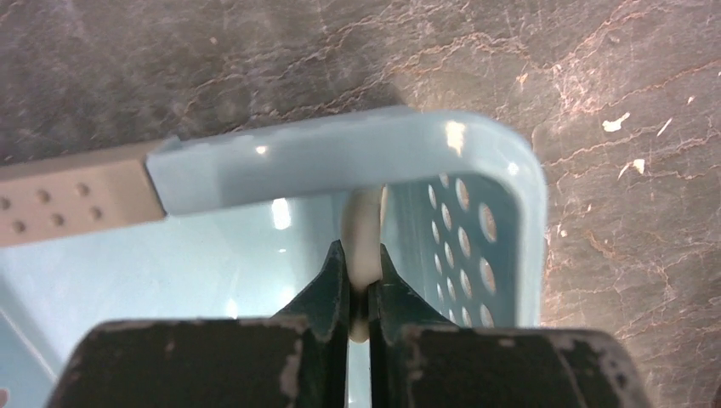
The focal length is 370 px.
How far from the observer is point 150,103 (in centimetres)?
13.0

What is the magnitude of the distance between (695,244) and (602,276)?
4.6 cm

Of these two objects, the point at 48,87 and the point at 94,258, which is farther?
the point at 94,258

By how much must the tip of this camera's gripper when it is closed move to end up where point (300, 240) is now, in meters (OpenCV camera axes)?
(-0.026, -0.004, 0.008)

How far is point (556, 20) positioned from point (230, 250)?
15.4 cm

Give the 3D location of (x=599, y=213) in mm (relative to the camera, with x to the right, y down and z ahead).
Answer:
(107, 4, 167)

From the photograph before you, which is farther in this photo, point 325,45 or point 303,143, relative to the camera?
point 325,45

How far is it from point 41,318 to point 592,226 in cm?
25.6

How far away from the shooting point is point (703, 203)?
0.169 metres

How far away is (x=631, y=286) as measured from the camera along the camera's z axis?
0.188 meters

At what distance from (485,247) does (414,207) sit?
0.060 metres

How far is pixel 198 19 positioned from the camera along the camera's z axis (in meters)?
0.120

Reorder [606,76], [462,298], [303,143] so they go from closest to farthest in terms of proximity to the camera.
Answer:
[303,143] < [462,298] < [606,76]

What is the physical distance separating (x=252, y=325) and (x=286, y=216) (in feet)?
0.394

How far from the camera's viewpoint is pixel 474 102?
140mm

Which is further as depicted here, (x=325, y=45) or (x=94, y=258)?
(x=94, y=258)

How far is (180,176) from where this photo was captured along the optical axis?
0.062 metres

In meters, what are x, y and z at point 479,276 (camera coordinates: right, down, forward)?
(0.031, 0.020, 0.102)

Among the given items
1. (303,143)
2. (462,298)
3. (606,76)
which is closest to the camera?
(303,143)

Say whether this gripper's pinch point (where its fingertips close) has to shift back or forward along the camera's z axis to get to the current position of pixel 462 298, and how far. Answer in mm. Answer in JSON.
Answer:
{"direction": "back", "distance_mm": 30}

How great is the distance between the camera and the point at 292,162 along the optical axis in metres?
0.061

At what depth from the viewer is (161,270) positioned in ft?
0.524

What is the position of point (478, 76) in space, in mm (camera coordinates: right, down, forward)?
(42, -48, 136)

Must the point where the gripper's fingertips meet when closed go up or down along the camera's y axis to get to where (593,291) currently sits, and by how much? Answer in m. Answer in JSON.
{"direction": "down", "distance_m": 0.026}

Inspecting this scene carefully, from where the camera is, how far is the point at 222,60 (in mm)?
126

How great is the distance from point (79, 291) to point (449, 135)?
180 millimetres

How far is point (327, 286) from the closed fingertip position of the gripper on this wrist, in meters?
0.053
